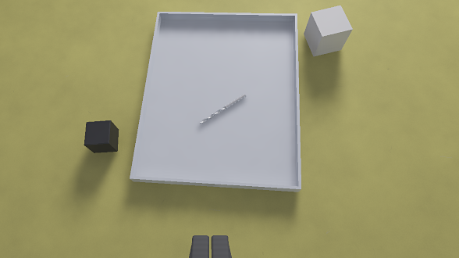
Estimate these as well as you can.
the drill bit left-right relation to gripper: right
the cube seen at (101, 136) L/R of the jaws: left
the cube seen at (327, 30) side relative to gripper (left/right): right
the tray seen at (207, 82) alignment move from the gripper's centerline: left by 0.1 in / up by 0.9 in
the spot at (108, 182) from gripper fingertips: 8.4 in
